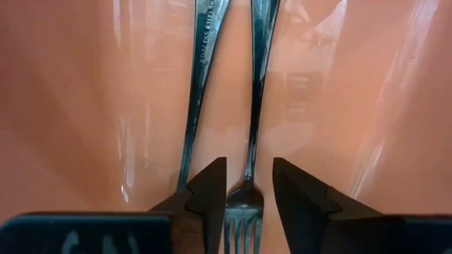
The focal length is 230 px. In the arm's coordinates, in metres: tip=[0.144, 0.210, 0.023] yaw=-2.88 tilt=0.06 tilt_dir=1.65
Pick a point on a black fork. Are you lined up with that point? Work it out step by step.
Black fork: at (255, 106)
Where the gripper would land: (247, 144)
Error right in the picture ≈ 0.004 m
Error up in the picture ≈ 0.022 m
Picture right, in the arm's axes = (cos(yaw), sin(yaw)) = (cos(-2.88), sin(-2.88)) = (-0.966, -0.259)
Picture up, in the arm's axes = (-sin(yaw), cos(yaw)) = (0.259, -0.966)
Move = error right · picture right + error up · picture up = 0.004 · (-0.966, -0.259) + 0.022 · (0.259, -0.966) = (0.002, -0.022) m
Target = tip + move = (0.144, 0.210) + (0.002, -0.022) = (0.146, 0.188) m
Distance to move = √(0.002² + (-0.022)²) = 0.022 m
Lined up (within 0.02 m)? 0.022 ≥ 0.02, so no
